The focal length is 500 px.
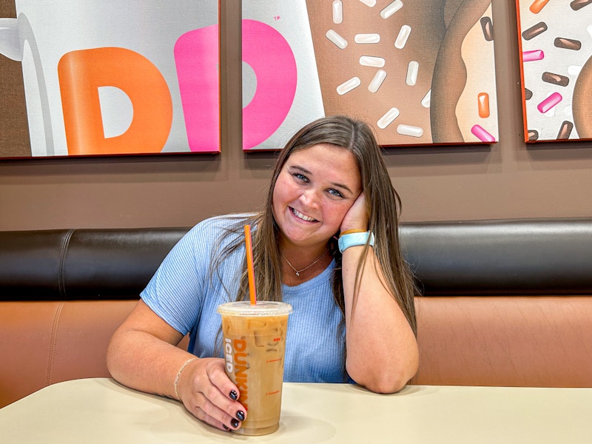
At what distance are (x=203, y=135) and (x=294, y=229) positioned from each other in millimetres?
732

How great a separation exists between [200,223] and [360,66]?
0.81 meters

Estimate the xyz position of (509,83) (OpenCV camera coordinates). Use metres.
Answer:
(0.74, -0.48, 1.71)

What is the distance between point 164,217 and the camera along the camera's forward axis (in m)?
1.81

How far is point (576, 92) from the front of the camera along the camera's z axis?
1643 millimetres

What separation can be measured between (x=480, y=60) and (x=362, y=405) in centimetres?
130

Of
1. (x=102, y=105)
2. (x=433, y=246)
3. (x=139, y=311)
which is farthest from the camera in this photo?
(x=102, y=105)

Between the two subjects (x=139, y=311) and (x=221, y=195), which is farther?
(x=221, y=195)

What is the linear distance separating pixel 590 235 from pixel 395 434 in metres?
1.06

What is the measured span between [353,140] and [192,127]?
742 millimetres

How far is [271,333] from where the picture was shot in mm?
694

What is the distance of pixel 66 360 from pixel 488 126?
5.16 ft

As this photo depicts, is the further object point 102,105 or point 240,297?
point 102,105

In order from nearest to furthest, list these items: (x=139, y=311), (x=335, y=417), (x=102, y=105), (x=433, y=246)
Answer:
1. (x=335, y=417)
2. (x=139, y=311)
3. (x=433, y=246)
4. (x=102, y=105)

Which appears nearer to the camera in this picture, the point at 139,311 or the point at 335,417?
the point at 335,417

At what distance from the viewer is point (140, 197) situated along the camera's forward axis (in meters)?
1.82

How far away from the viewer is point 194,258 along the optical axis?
48.4 inches

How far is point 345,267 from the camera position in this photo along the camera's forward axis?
3.86ft

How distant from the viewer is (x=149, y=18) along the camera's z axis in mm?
1762

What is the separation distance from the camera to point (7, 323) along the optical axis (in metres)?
1.58

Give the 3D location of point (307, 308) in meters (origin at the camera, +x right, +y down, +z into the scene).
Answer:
(0.03, 0.21, 1.23)

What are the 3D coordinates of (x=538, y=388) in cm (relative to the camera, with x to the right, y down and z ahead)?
(47, 32, 96)

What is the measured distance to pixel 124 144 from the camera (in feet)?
5.83
